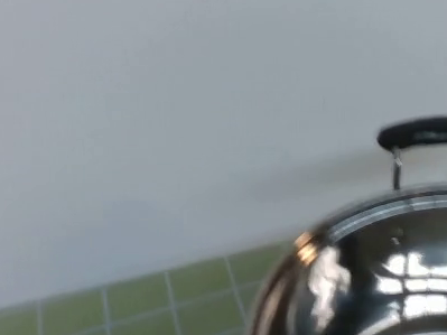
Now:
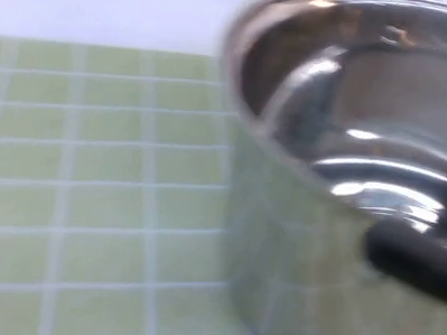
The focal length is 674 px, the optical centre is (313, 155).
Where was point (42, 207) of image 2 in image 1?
out of view
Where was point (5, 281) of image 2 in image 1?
out of view
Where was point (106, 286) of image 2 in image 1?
out of view
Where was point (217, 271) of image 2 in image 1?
out of view
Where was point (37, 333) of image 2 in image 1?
out of view
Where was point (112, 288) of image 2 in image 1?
out of view
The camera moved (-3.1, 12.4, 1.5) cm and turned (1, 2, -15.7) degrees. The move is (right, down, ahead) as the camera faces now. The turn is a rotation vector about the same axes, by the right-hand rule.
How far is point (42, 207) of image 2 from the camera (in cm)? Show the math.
Same point in image 1: out of view, so can't triangulate
Depth by eye ≈ 40.3 cm
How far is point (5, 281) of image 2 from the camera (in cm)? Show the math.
Same point in image 1: out of view, so can't triangulate
Depth by eye ≈ 35.5 cm
